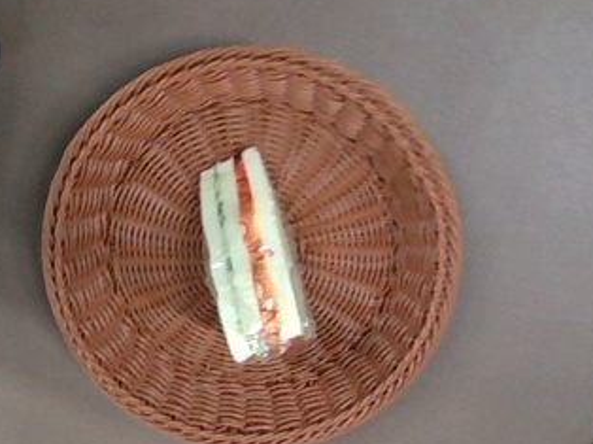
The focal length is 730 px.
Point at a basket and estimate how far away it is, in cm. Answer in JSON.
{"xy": [116, 295], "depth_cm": 56.6}
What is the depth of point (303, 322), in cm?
45.7
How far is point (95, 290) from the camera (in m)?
0.55
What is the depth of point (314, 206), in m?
0.53
